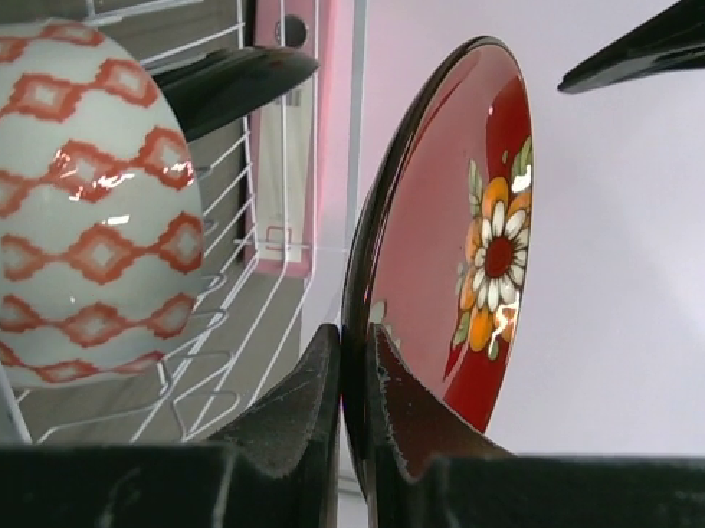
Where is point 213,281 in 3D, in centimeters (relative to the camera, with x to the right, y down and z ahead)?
(-12.3, 1.5, 50.6)

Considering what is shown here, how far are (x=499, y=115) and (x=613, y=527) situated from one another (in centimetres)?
18.5

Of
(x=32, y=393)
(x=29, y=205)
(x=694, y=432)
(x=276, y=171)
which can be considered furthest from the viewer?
(x=694, y=432)

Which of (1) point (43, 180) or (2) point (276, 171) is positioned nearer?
(1) point (43, 180)

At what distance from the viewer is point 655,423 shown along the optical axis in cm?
82.6

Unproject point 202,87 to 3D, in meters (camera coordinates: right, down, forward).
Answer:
(-0.053, -0.062, 0.198)

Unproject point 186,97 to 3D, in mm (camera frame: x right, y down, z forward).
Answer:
(-56, -57, 192)

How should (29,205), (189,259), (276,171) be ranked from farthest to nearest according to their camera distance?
(276,171), (189,259), (29,205)

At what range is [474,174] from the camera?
200 millimetres

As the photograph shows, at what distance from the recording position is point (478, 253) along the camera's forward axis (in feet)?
0.725

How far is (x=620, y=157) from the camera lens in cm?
73.0

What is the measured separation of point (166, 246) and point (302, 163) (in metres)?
0.387

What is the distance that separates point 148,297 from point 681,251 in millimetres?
775

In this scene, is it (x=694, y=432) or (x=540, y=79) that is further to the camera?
(x=694, y=432)

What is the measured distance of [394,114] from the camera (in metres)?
0.776

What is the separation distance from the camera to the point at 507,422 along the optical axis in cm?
87.4

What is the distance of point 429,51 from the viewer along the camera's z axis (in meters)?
0.743

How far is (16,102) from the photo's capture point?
0.137 meters

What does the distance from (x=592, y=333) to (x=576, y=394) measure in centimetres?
10.3

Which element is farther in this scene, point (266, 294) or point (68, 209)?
point (266, 294)

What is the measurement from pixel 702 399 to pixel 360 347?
34.07 inches

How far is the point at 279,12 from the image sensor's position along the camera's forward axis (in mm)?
493

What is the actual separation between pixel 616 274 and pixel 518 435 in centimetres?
29.5
